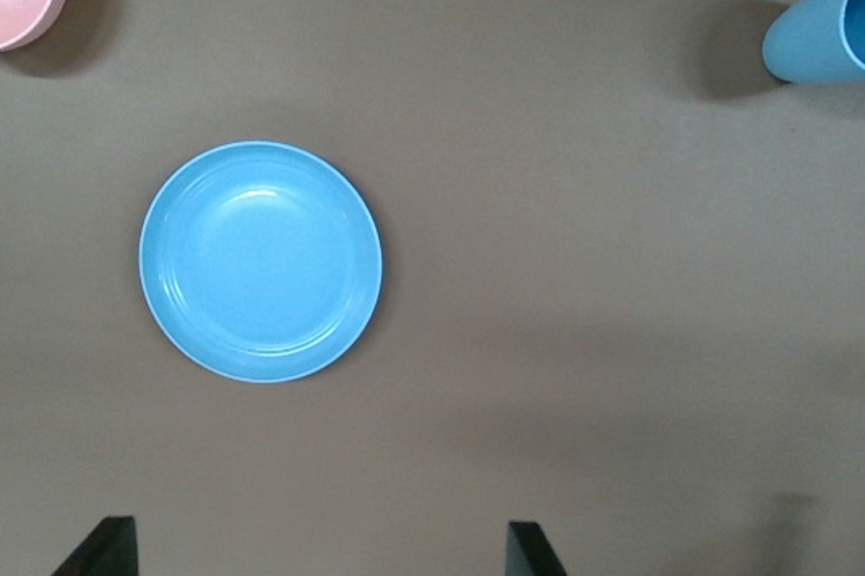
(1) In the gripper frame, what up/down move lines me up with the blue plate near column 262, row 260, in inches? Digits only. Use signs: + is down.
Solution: -2.2
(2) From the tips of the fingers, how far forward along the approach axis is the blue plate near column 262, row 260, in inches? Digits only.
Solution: 14.9
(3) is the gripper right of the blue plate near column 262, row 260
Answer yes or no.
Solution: yes
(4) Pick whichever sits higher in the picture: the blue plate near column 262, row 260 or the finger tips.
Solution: the blue plate near column 262, row 260
